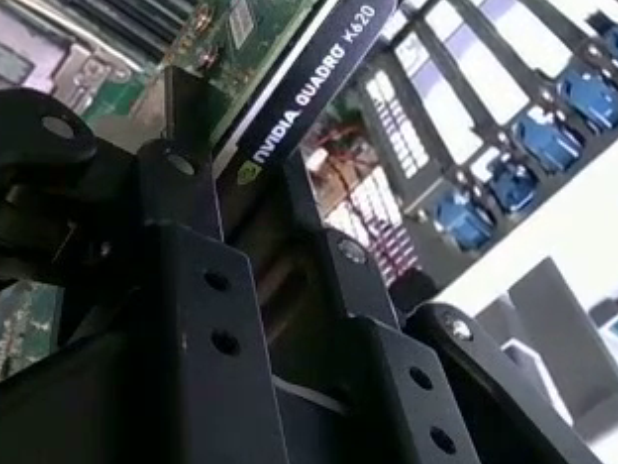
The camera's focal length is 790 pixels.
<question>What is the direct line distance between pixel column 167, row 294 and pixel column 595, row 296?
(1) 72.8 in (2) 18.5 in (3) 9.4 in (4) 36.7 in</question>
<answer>(2) 18.5 in</answer>
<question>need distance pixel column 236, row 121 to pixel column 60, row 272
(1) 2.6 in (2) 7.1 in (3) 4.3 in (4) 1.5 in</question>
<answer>(4) 1.5 in</answer>
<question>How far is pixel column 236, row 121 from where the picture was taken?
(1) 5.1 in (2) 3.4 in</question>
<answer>(1) 5.1 in</answer>
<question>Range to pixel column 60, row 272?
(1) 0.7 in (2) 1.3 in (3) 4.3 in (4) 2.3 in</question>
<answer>(3) 4.3 in</answer>
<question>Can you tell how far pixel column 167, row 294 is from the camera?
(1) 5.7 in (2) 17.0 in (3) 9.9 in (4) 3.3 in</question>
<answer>(4) 3.3 in</answer>
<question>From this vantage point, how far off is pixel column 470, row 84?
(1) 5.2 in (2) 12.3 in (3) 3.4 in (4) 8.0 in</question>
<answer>(2) 12.3 in</answer>
